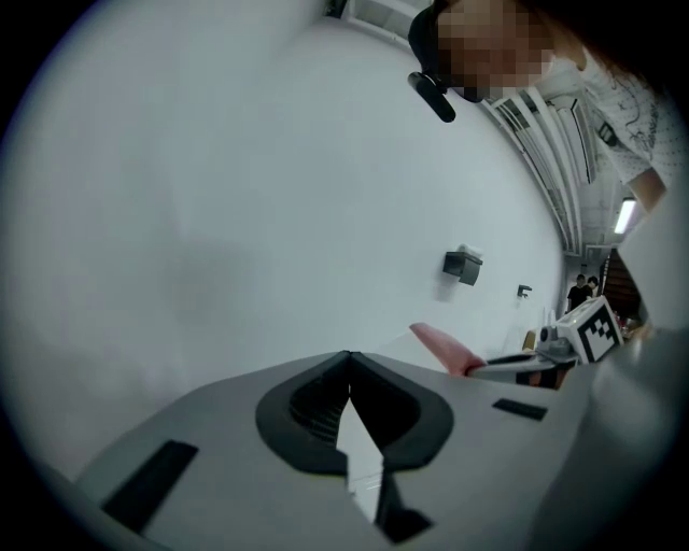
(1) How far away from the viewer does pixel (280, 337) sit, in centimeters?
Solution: 54.4 centimeters
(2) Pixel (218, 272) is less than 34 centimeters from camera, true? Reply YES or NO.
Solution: NO
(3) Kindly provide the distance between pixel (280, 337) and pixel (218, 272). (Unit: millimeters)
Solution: 314 millimeters
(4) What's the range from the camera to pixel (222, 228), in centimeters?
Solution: 45.5 centimeters
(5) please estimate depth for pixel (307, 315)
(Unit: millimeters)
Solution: 563 millimeters
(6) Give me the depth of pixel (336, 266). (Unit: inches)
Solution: 22.6 inches
